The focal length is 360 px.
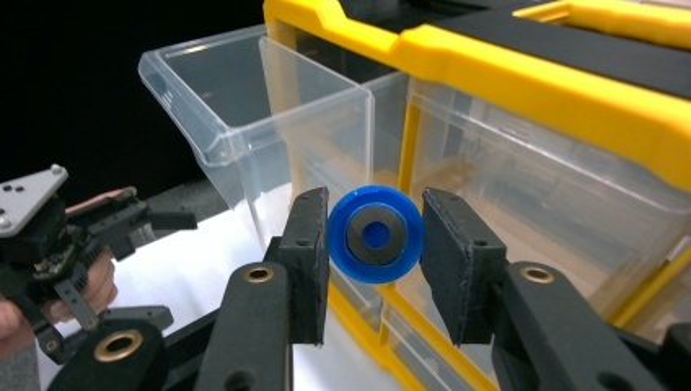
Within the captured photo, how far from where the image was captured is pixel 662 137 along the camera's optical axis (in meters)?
0.099

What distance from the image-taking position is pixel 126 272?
0.443m

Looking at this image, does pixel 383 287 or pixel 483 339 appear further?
pixel 383 287

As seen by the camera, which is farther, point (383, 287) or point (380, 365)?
point (380, 365)

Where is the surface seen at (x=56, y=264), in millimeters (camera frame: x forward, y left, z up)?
(255, 209, -51)

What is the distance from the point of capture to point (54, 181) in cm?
23.8

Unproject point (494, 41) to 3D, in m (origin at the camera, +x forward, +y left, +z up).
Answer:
(0.142, -0.060, 0.062)

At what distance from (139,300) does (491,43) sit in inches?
17.51

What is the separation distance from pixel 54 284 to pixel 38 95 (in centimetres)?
110.7

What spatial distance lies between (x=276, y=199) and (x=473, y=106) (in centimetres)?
9.5

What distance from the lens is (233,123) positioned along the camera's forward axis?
0.261 meters

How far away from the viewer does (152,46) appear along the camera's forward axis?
3.679 ft

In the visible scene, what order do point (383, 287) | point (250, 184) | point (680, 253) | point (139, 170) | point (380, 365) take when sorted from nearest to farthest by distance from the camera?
point (680, 253)
point (250, 184)
point (383, 287)
point (380, 365)
point (139, 170)

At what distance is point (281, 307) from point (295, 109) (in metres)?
0.101

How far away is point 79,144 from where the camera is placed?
116.9 centimetres

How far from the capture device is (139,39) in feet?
3.572

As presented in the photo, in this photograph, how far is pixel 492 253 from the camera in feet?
0.234

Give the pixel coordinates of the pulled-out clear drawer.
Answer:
(245, 105)
